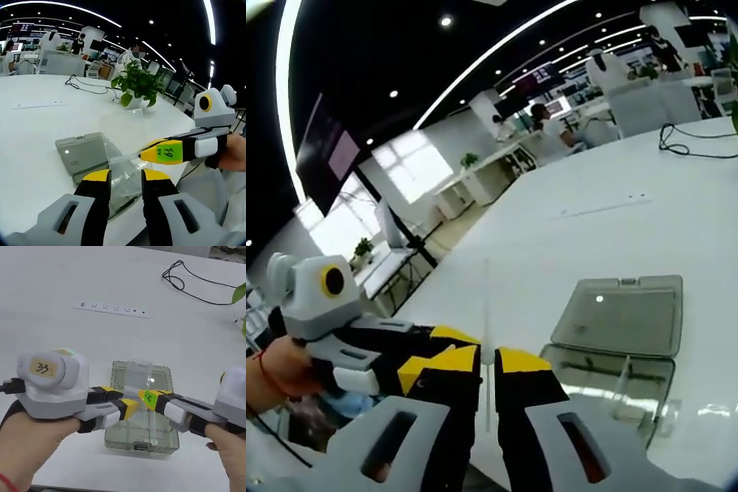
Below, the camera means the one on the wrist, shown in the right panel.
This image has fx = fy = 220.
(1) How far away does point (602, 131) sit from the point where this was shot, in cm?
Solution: 190.7 centimetres, roughly.
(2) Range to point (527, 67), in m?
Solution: Estimated at 4.230 metres.
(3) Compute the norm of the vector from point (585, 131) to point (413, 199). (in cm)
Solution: My estimate is 411.9 centimetres.
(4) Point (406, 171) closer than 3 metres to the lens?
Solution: no
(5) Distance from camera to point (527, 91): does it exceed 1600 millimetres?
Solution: yes
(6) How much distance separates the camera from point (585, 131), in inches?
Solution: Approximately 81.2 inches.
